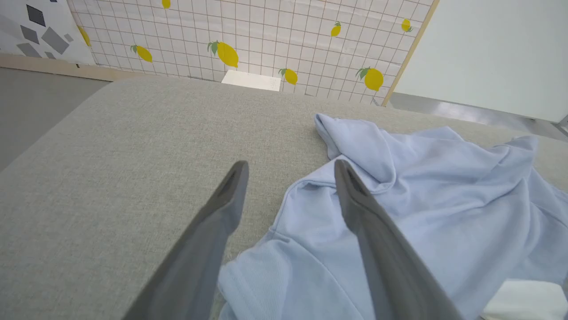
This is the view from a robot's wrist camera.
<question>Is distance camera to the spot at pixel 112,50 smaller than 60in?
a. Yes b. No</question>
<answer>a.</answer>
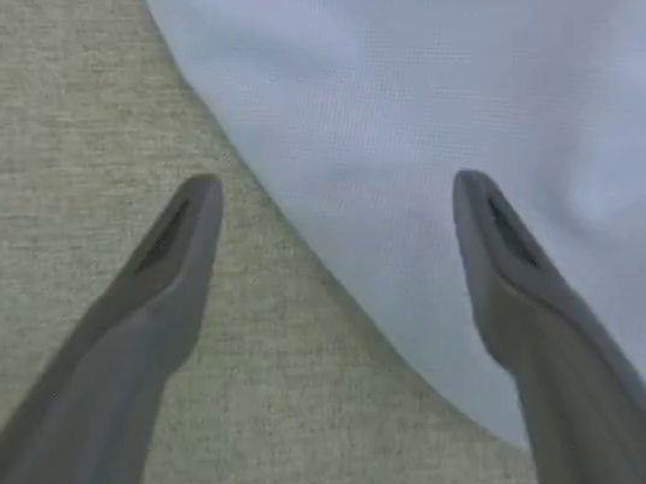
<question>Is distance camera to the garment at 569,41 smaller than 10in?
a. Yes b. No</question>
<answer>a.</answer>
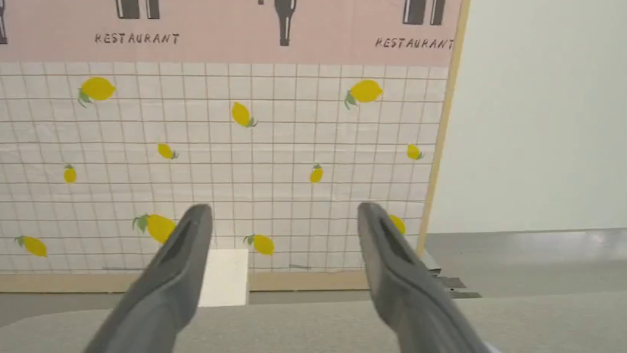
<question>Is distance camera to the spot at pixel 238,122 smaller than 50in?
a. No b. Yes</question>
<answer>b.</answer>
